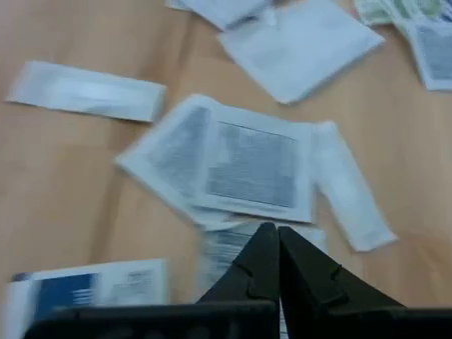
**If this photo were cropped to just its left half, would most of the plain narrow oblong packet at pixel <340, 179> survive the crop?**
no

**Along the camera's left-right direction, which way would the plain narrow oblong packet at pixel <340, 179> have to move to get closer to the white paper packet at pixel <54, 86>: right or left?**
left

**Which of the white paper packet at pixel <54, 86> or the plain narrow oblong packet at pixel <340, 179> survives longer if the picture is cropped downward from its top?**
the plain narrow oblong packet

**Trimming the image upward from its lower edge, which of the plain narrow oblong packet at pixel <340, 179> or the white paper packet at pixel <54, 86> is the first to be trimmed off?**
the plain narrow oblong packet

